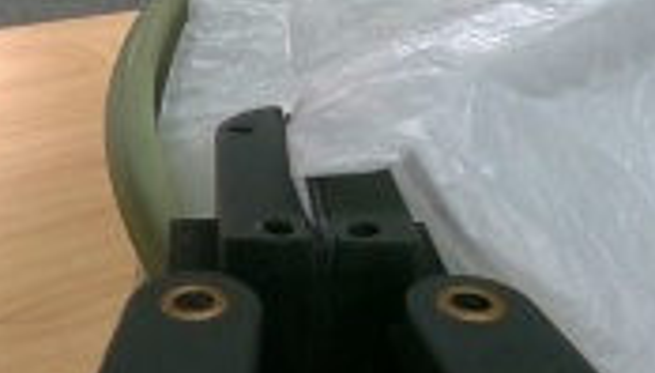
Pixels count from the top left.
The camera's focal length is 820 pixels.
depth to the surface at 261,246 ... 8.6cm.
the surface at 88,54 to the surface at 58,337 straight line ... 22.1cm.
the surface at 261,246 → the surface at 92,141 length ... 38.1cm.
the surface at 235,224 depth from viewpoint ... 8.8cm.
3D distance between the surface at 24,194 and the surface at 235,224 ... 34.4cm.
